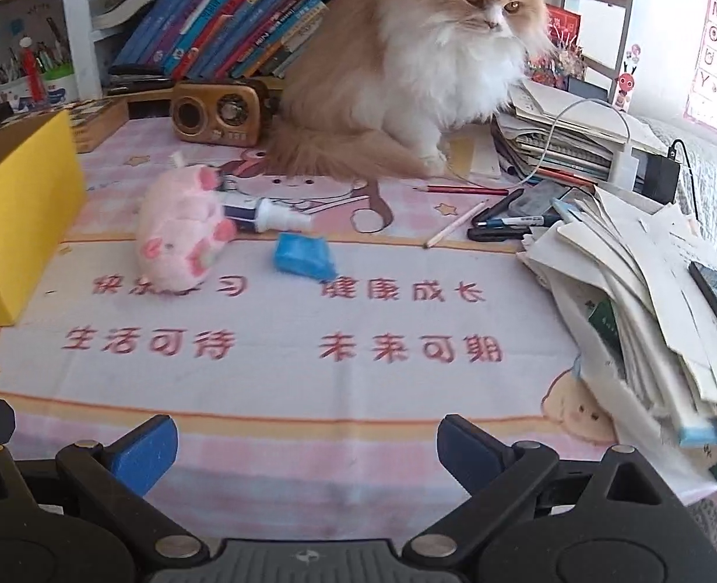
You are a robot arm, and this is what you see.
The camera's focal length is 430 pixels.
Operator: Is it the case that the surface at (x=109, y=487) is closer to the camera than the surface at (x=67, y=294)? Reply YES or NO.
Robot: YES
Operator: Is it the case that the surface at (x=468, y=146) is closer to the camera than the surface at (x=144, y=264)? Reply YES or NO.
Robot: NO
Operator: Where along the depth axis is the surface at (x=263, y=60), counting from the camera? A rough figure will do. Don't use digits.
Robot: Six hundred seventy-nine millimetres
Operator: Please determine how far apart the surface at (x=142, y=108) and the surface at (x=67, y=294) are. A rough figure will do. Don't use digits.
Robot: Five hundred eleven millimetres
